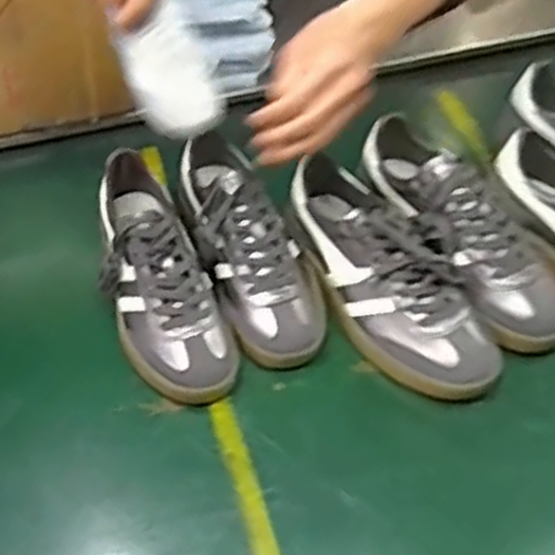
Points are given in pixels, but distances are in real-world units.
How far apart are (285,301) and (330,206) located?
15.5 cm

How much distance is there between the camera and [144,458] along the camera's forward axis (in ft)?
2.210

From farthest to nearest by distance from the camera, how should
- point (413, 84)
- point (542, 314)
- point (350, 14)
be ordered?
point (413, 84), point (542, 314), point (350, 14)

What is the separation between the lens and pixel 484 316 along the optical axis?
0.732 meters

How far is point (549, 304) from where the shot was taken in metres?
0.739

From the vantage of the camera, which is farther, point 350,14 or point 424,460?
point 424,460

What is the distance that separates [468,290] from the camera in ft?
2.424

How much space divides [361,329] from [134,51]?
0.303 m

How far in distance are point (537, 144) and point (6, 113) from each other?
0.544 m

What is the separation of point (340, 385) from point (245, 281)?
12.1 cm

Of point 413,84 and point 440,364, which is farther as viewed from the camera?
point 413,84

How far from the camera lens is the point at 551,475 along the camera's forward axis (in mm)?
787

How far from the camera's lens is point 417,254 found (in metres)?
0.729

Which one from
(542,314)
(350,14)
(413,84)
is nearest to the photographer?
(350,14)

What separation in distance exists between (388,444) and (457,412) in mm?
64

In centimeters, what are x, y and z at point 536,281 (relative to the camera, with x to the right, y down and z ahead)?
(21.4, 0.3, 74.3)

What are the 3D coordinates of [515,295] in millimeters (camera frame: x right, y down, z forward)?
(196, 14, 740)

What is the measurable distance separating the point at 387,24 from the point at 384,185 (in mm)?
172

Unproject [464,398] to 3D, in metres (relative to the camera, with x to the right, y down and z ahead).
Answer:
(0.149, 0.098, 0.714)

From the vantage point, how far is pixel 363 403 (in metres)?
0.741

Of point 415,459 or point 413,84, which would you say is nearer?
point 415,459

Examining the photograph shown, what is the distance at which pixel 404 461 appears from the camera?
2.460 feet

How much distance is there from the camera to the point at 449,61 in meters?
1.009
